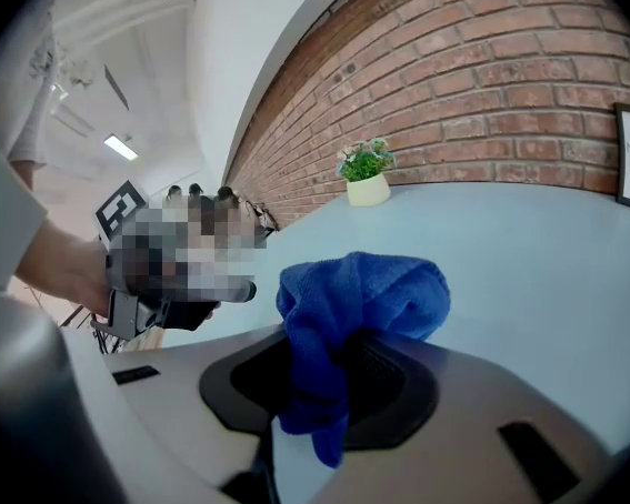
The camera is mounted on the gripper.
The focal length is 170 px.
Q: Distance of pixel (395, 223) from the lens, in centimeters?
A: Depth: 32.3 cm.
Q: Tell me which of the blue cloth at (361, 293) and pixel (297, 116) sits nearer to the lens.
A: The blue cloth at (361, 293) is nearer the lens.
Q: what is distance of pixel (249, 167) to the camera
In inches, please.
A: 64.7 in.
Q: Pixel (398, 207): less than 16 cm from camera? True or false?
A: false
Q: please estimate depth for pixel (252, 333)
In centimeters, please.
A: The depth is 7.0 cm.
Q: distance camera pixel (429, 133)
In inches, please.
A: 13.7 in or so.
